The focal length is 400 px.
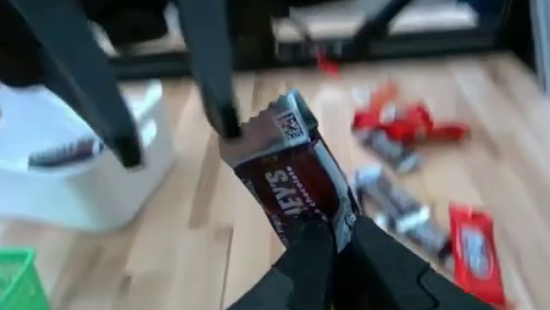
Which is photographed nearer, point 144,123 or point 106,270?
point 106,270

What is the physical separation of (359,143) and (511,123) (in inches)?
6.82

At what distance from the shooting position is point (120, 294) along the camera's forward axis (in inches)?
12.34

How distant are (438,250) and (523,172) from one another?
0.142 meters

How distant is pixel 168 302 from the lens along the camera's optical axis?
303mm

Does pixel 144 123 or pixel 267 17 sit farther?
pixel 144 123

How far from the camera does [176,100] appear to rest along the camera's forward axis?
53.5 cm

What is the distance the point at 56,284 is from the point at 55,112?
0.224 meters

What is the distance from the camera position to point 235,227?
352mm

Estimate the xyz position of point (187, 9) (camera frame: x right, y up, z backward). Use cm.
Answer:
(-2.1, 3.5, -9.7)

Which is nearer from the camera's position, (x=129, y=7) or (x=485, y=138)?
(x=129, y=7)

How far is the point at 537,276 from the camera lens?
278 millimetres

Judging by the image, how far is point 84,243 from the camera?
0.360m

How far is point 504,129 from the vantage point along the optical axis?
0.415 m

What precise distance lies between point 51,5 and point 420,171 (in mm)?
349

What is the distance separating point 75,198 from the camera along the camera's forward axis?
0.328m

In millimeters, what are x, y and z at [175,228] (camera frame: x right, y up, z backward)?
(-89, -66, -360)

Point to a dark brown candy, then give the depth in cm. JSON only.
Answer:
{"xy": [289, 173], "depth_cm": 9.5}
